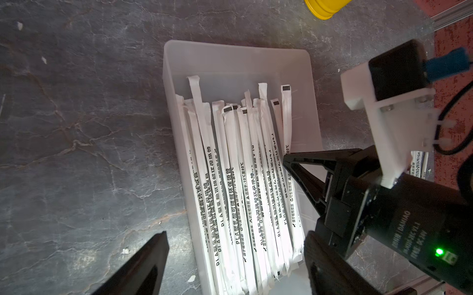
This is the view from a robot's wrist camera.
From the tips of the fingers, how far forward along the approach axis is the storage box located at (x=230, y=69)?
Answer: 0.176 metres.
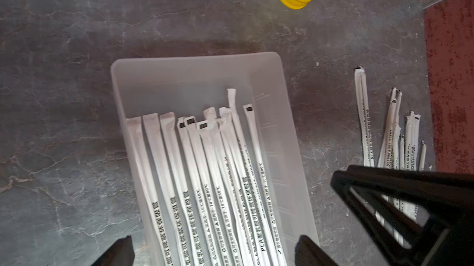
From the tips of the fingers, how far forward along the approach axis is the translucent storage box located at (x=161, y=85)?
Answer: 0.152 metres.
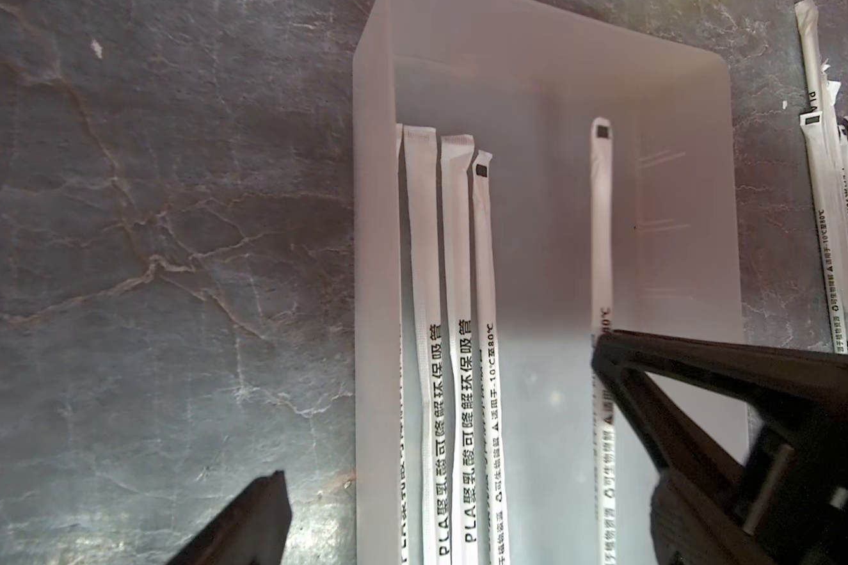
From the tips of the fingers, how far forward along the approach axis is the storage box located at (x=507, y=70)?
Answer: 0.172 metres.
